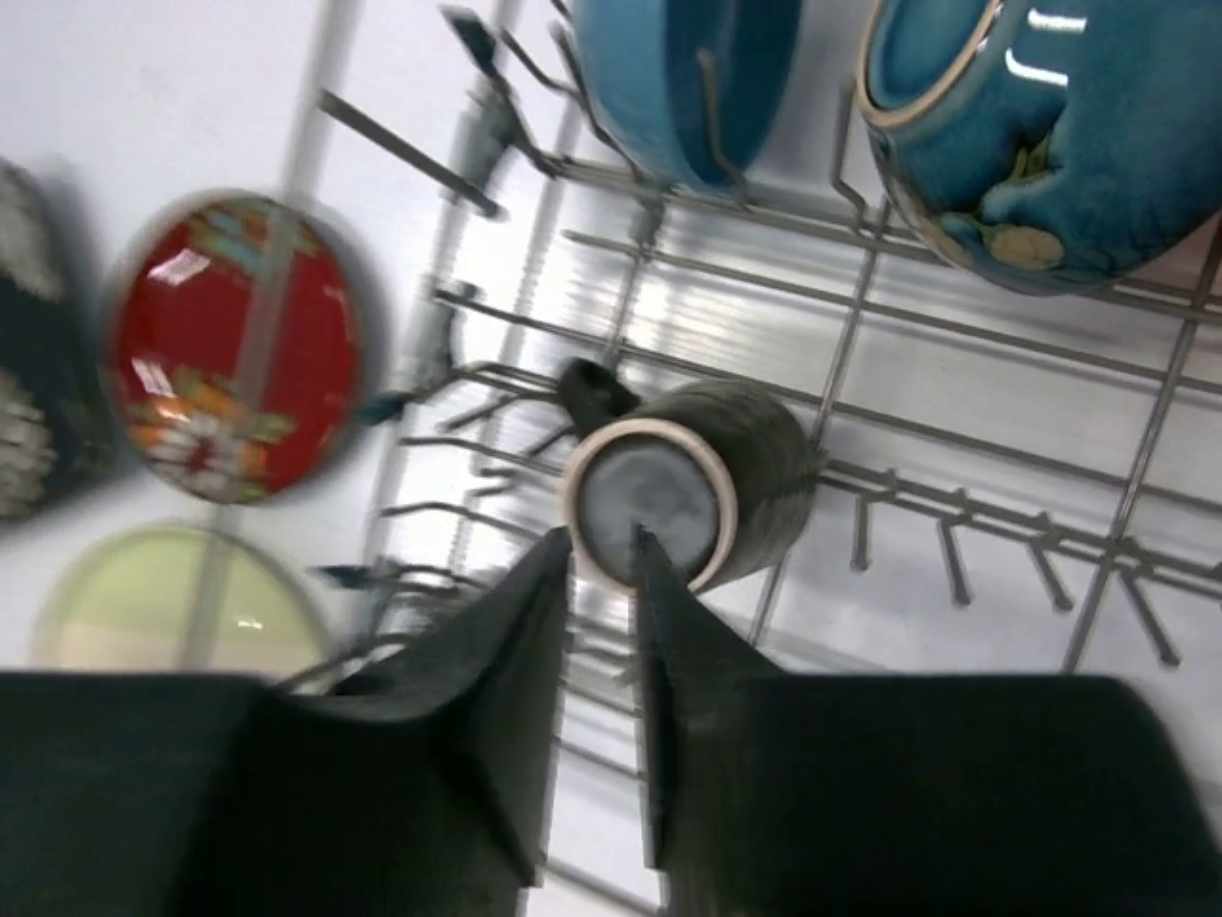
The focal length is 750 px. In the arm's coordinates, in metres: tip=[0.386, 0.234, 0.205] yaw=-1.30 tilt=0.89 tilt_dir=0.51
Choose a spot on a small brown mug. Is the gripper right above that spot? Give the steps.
Small brown mug: pixel (699, 501)
Going straight down, the gripper lands at: (657, 522)
Error right in the picture ≈ 0.011 m
Error up in the picture ≈ 0.005 m
Picture right, in the arm's axes = (cos(yaw), sin(yaw)) = (cos(-1.30), sin(-1.30)) = (0.267, -0.964)
Picture up, in the arm's axes = (-sin(yaw), cos(yaw)) = (0.964, 0.267)
Move = error right × picture right + error up × picture up = 0.011 × (0.267, -0.964) + 0.005 × (0.964, 0.267) = (0.008, -0.009) m
New position = tip + move = (0.386, 0.234) + (0.008, -0.009) = (0.394, 0.225) m
Distance to move = √(0.008² + (-0.009)²) = 0.012 m
Lined up (within 0.02 m)? 0.012 < 0.02, so yes
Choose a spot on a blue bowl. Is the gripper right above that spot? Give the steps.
Blue bowl: pixel (678, 77)
Going straight down, the gripper lands at: (657, 522)
Error right in the picture ≈ 0.000 m
Error up in the picture ≈ 0.124 m
Picture right, in the arm's axes = (cos(yaw), sin(yaw)) = (cos(-1.30), sin(-1.30)) = (0.267, -0.964)
Picture up, in the arm's axes = (-sin(yaw), cos(yaw)) = (0.964, 0.267)
Move = error right × picture right + error up × picture up = 0.000 × (0.267, -0.964) + 0.124 × (0.964, 0.267) = (0.120, 0.033) m
New position = tip + move = (0.386, 0.234) + (0.120, 0.033) = (0.506, 0.267) m
Distance to move = √(0.120² + 0.033²) = 0.124 m
Lined up (within 0.02 m)? 0.124 ≥ 0.02, so no
